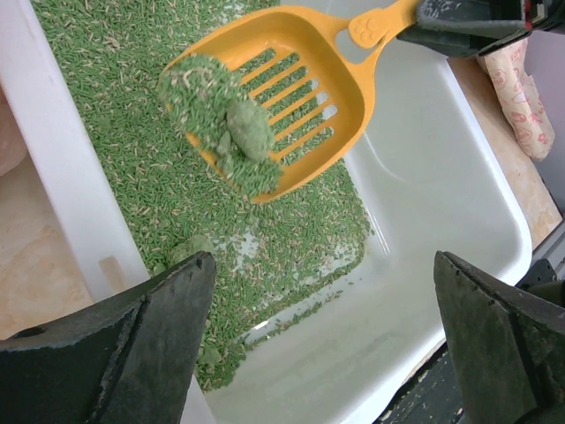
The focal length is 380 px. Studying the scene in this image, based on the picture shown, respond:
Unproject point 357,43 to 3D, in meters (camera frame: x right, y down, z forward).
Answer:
(0.047, -0.105, 0.233)

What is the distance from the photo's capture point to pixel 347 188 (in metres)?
0.417

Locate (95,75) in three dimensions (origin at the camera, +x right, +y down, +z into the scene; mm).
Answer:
(-144, -106, 310)

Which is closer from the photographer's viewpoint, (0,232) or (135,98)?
(0,232)

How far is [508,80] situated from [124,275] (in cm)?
61.4

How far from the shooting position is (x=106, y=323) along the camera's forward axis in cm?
8.3

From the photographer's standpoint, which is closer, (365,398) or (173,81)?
(365,398)

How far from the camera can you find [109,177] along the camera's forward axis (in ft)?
0.970

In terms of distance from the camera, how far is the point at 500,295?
0.091m

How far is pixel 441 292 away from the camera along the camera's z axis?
0.133m

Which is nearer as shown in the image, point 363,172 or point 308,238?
point 308,238

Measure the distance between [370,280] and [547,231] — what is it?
1.337ft

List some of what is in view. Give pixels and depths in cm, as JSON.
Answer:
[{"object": "bare box floor", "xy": [419, 220], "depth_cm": 37.8}, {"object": "box wall", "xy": [66, 185], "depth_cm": 16.5}]

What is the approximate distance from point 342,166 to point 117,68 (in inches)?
9.17

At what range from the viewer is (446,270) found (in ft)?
0.422

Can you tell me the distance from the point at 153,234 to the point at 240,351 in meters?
0.117

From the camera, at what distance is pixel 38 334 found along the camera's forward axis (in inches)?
3.04

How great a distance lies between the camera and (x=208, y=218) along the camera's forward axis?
13.21 inches
